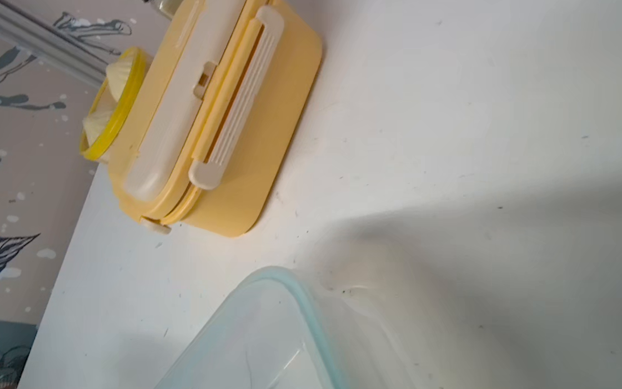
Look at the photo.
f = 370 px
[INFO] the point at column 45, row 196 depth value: 74 cm
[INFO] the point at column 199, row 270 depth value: 35 cm
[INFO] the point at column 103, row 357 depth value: 44 cm
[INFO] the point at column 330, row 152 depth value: 28 cm
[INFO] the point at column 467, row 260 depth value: 17 cm
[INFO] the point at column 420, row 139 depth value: 22 cm
